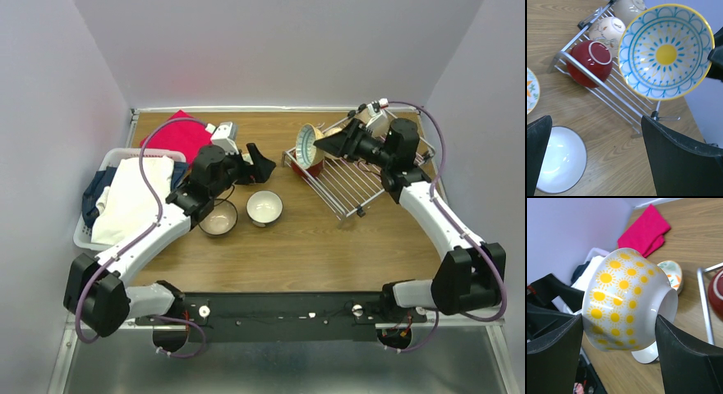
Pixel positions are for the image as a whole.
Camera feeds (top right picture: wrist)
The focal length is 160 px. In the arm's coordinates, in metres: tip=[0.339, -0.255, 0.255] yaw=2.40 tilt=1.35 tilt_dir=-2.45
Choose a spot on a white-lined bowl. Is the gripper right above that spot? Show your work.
White-lined bowl: at (558, 163)
Going straight down, the gripper lands at: (539, 149)
Gap right in the image ≈ 0.038 m
Gap up in the image ≈ -0.029 m
Image right, in the arm's axes = (cos(yaw), sin(yaw)) = (cos(2.40), sin(2.40)) = (-0.737, 0.675)
Image up, in the arm's axes = (-sin(yaw), cos(yaw)) = (-0.675, -0.737)
Move = gap right · image right + gap up · image up = 0.038 · (-0.737, 0.675) + (-0.029) · (-0.675, -0.737) = (-0.008, 0.047) m
Goal = tip + move = (0.339, -0.255) + (-0.008, 0.047) = (0.331, -0.208) m
Length of the move = √((-0.008)² + 0.047²) = 0.048 m
Lined up (within 0.02 m)? 0.048 ≥ 0.02, so no
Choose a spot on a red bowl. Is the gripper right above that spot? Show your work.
Red bowl: at (591, 63)
Going straight down, the gripper lands at: (539, 149)
Gap right in the image ≈ 0.057 m
Gap up in the image ≈ 0.167 m
Image right, in the arm's axes = (cos(yaw), sin(yaw)) = (cos(2.40), sin(2.40)) = (-0.737, 0.675)
Image up, in the arm's axes = (-sin(yaw), cos(yaw)) = (-0.675, -0.737)
Move = gap right · image right + gap up · image up = 0.057 · (-0.737, 0.675) + 0.167 · (-0.675, -0.737) = (-0.155, -0.085) m
Goal = tip + move = (0.339, -0.255) + (-0.155, -0.085) = (0.184, -0.340) m
Length of the move = √((-0.155)² + (-0.085)²) = 0.177 m
Lined up (within 0.02 m)? 0.177 ≥ 0.02, so no
